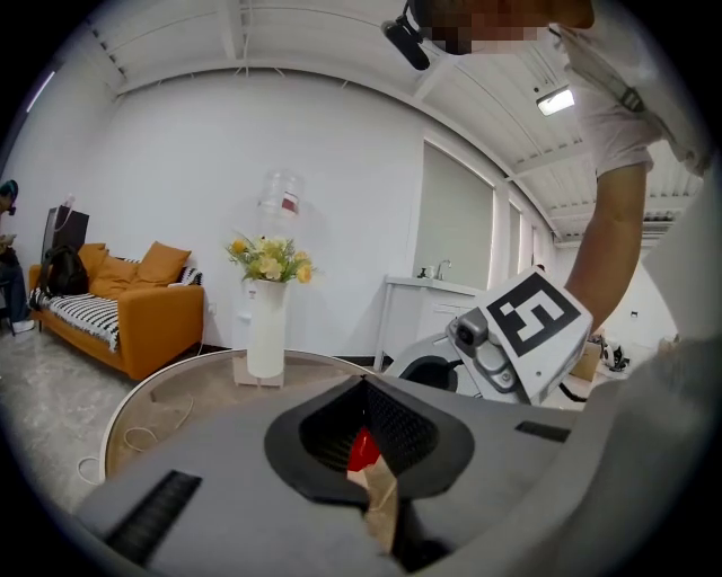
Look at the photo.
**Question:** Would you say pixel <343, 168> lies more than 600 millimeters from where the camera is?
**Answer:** yes

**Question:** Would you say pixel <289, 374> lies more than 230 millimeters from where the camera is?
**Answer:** yes

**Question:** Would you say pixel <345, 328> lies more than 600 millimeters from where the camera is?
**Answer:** yes

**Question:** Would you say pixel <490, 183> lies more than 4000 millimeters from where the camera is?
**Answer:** no

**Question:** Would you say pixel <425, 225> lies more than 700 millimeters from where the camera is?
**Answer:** yes

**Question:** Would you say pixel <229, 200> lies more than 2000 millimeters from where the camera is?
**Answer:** no

